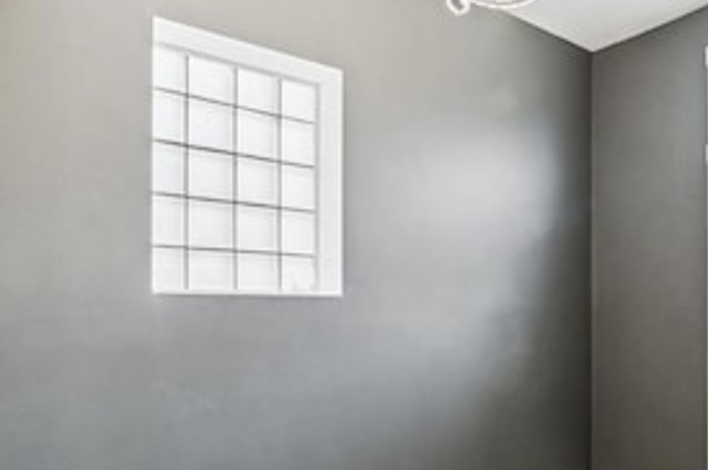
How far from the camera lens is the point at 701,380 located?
3.13 m

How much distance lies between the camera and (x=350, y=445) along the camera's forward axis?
2.66 meters

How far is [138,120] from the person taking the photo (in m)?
2.30

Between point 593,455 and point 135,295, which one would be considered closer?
point 135,295

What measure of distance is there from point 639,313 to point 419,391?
148cm

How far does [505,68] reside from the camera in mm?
3479

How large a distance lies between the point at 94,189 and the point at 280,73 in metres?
0.92

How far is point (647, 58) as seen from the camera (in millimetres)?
3594

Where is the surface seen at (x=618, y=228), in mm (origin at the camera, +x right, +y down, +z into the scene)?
(1595, -15, 3651)

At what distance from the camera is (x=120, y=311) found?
2.20 meters

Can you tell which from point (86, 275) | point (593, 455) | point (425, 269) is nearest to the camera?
point (86, 275)

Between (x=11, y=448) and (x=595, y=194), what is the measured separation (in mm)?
3286

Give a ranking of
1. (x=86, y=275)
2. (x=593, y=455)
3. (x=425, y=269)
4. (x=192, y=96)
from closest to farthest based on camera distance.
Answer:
(x=86, y=275) < (x=192, y=96) < (x=425, y=269) < (x=593, y=455)

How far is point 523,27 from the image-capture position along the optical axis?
141 inches

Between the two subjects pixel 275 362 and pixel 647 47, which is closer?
pixel 275 362

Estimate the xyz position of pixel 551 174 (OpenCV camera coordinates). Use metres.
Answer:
(1.17, -0.33, 3.63)

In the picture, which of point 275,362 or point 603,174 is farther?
point 603,174

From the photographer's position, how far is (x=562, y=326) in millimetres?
3578

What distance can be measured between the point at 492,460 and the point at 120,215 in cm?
219

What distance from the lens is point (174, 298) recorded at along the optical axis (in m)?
2.31

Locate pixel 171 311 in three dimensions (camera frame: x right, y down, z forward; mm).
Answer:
(-655, 297, 2301)

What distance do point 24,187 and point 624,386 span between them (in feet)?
10.4

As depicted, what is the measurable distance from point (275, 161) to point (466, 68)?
1217 millimetres
